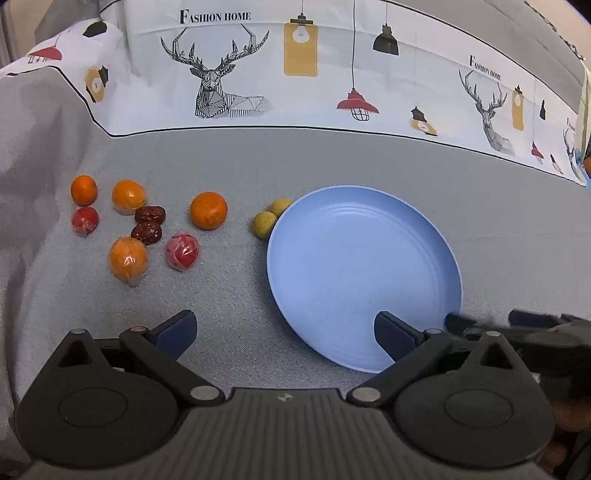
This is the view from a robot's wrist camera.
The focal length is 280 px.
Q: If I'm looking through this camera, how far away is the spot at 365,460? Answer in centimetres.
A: 4.0 cm.
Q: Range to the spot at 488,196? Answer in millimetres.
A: 378 mm.
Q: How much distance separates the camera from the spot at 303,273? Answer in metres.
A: 0.253 m.
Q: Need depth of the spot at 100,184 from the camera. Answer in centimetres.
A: 29.2 cm.
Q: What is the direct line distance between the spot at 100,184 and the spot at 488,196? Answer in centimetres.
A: 59.7 cm.
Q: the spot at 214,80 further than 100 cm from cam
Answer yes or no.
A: No.
